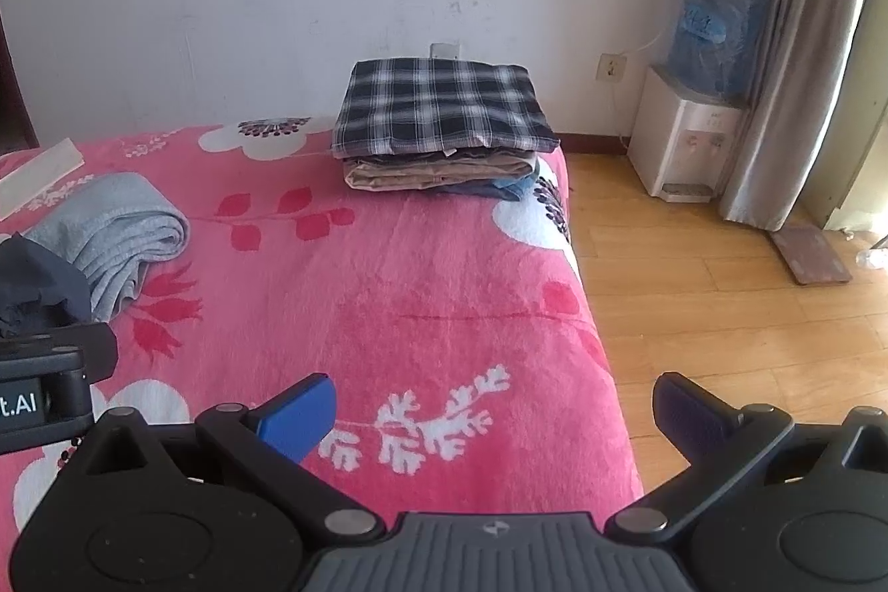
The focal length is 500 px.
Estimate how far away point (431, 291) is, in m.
0.47
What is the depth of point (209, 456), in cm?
7.4
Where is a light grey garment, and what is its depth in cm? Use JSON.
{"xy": [117, 225], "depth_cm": 40.8}
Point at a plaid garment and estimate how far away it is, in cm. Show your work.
Location: (402, 104)
Edge pixels: (341, 109), (537, 103)
Size in the image = √((537 - 341)² + (109 - 103)²) = 196 px
Physical size ≈ 22.9 cm
Distance = focal length × physical size / size in the image = 500 × 22.9 / 196 = 58.4 cm
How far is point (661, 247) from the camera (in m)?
1.26
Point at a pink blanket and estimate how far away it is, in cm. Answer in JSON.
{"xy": [447, 318], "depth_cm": 44.2}
